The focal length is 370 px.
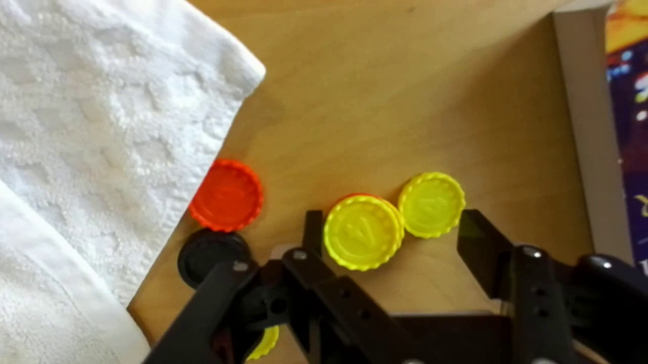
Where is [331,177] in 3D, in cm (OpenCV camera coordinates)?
(0.2, -0.4, 16.5)

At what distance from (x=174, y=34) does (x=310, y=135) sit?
64 mm

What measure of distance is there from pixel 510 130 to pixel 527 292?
0.10 metres

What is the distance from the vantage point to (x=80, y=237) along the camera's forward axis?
0.15m

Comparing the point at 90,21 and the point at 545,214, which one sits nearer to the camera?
the point at 90,21

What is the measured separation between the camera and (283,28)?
0.468ft

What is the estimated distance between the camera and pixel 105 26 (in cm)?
10.8

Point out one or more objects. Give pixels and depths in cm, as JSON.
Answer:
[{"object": "book", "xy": [589, 127], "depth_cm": 16.0}, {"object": "loose yellow disc", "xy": [432, 204], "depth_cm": 17.2}, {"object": "white cloth", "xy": [112, 127], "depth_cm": 12.5}, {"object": "red disc", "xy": [228, 196], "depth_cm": 15.7}, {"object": "black disc", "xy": [210, 255], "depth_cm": 16.5}, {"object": "stacked discs", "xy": [361, 232], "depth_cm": 16.6}]

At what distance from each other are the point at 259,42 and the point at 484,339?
0.12 m

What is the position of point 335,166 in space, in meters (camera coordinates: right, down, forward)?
(0.004, -0.008, 0.164)

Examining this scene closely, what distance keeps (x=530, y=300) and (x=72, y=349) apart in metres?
0.18

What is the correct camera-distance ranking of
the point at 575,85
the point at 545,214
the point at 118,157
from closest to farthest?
the point at 118,157
the point at 575,85
the point at 545,214

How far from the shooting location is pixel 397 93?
156 millimetres

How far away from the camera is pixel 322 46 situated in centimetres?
14.7

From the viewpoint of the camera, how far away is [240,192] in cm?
15.7

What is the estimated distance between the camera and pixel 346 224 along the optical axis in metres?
0.17

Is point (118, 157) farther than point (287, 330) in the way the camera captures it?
No

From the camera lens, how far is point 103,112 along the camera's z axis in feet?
0.40
